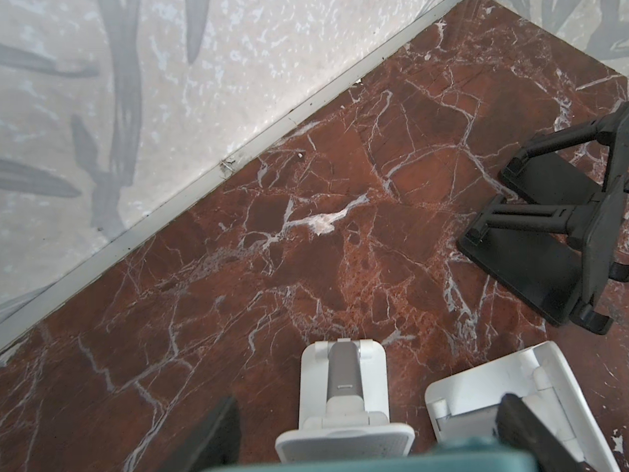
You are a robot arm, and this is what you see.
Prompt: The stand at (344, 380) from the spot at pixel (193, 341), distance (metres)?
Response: My estimate is 0.139 metres.

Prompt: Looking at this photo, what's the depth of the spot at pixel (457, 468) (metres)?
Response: 0.062 metres from the camera.

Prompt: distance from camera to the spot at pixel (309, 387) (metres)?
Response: 0.259 metres or so.

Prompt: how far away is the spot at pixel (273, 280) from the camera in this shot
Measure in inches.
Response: I'd say 12.0 inches.

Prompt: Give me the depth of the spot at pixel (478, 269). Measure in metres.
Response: Roughly 0.293 metres from the viewpoint.

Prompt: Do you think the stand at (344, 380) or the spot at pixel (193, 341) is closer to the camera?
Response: It looks like the stand at (344, 380) is nearer.

